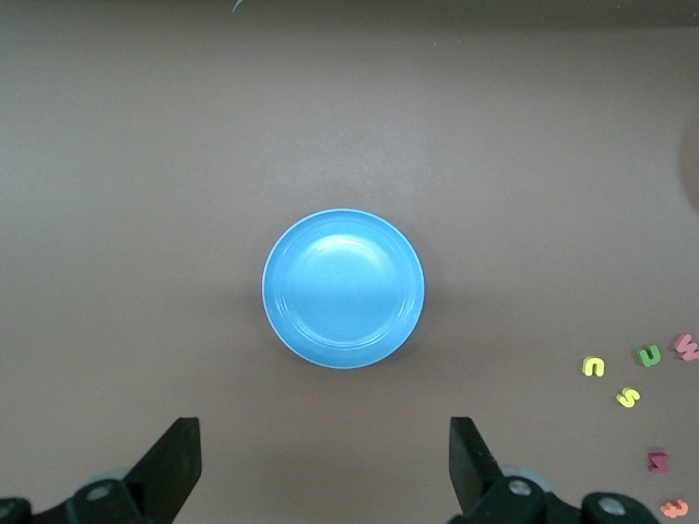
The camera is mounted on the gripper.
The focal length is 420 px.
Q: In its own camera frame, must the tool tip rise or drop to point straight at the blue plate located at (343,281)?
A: Up.
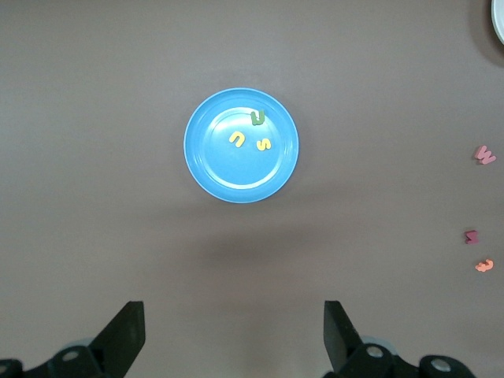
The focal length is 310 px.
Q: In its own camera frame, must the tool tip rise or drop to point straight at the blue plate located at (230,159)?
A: Up.
